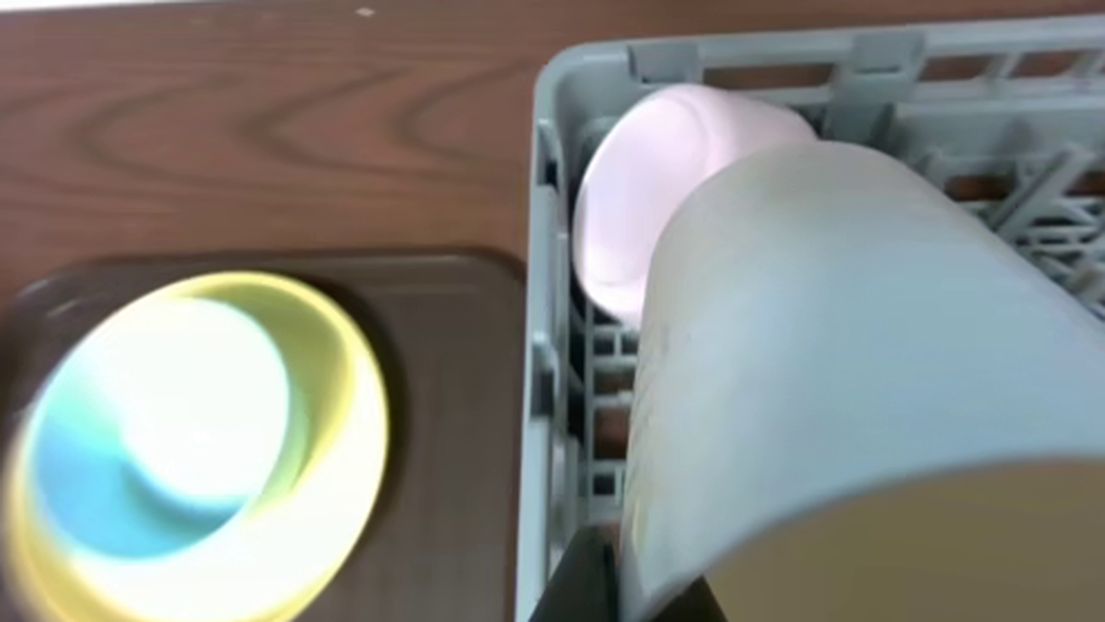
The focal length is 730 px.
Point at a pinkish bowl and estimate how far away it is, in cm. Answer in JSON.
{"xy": [654, 180], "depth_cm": 29.0}
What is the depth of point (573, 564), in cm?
8.0
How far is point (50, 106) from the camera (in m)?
0.45
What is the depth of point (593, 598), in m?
0.07
